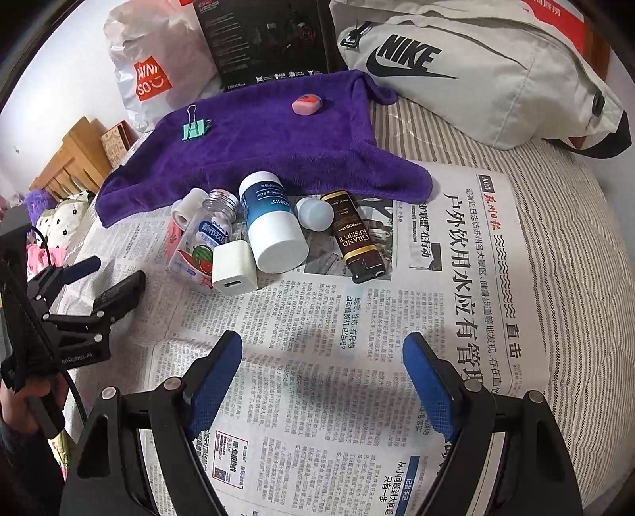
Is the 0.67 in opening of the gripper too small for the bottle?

yep

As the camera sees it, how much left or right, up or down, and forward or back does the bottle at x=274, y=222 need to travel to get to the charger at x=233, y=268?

left: 1.1 in, then down: 1.1 in, then back: 0.0 in

